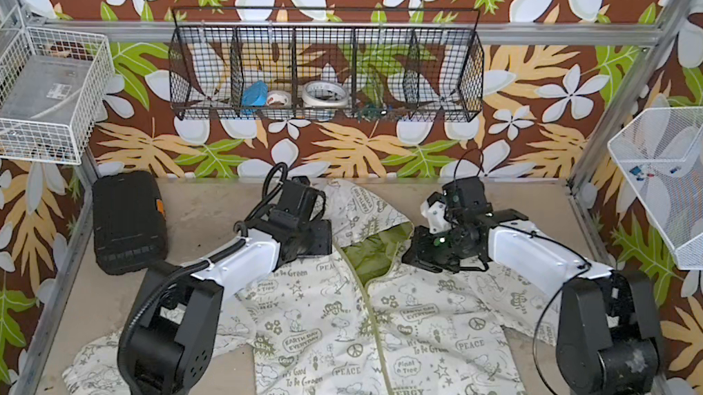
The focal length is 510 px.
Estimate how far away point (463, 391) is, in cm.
89.7
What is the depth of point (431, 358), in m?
0.932
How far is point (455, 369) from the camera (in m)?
0.920
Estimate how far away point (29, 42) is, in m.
0.934
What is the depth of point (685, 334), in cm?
90.6
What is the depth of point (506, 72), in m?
1.041
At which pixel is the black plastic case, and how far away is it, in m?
(128, 208), 1.106 m
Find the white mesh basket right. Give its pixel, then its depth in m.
(695, 168), 0.892 m
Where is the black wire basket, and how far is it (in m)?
(360, 64), 0.995 m
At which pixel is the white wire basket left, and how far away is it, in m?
(36, 91), 0.873 m
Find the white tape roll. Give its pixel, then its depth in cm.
(316, 93), 100.7 cm
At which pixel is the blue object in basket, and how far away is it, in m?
(255, 94), 0.940 m
